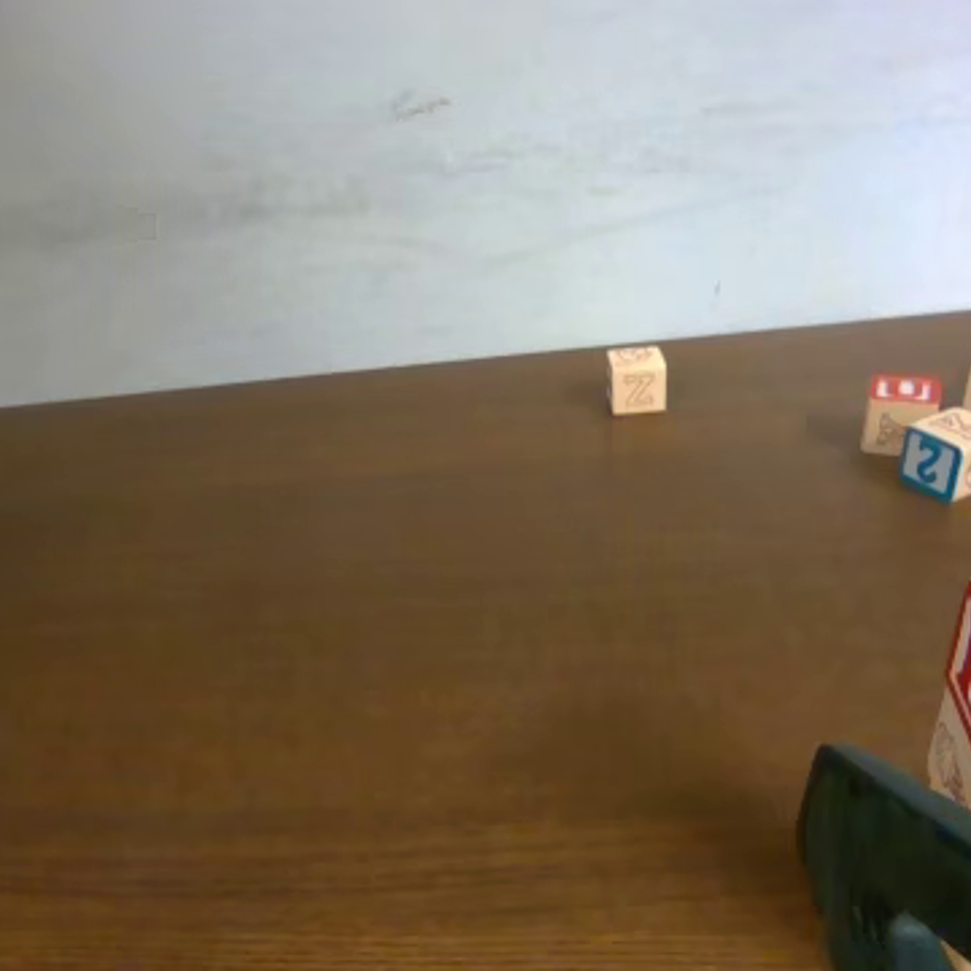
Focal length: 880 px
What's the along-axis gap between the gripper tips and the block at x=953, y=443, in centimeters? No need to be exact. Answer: About 29 centimeters along the axis.
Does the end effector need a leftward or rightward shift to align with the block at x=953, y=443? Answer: Confirmed: right.
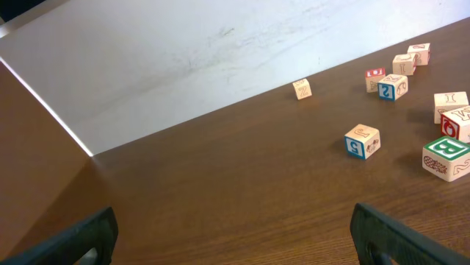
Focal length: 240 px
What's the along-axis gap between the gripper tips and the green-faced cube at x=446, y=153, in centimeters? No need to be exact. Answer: About 14 centimeters along the axis.
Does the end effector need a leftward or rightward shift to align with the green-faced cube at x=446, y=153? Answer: Confirmed: right.
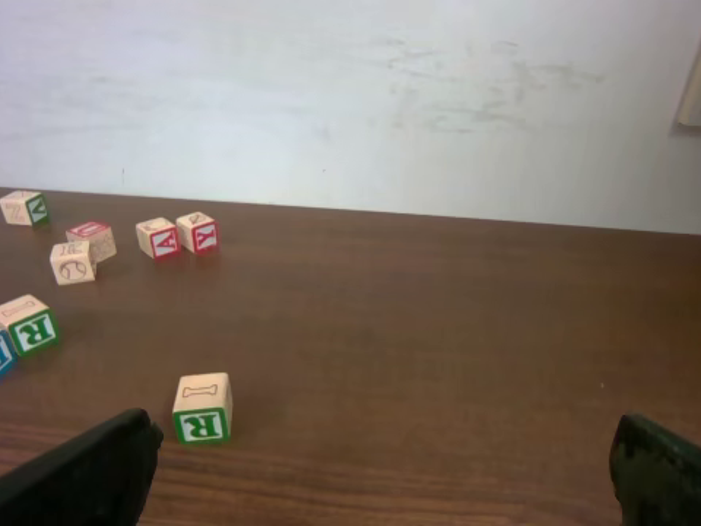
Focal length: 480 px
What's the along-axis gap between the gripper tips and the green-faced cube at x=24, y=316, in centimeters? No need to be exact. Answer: About 22 centimeters along the axis.
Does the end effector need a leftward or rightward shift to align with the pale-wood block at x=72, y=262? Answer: Confirmed: left.
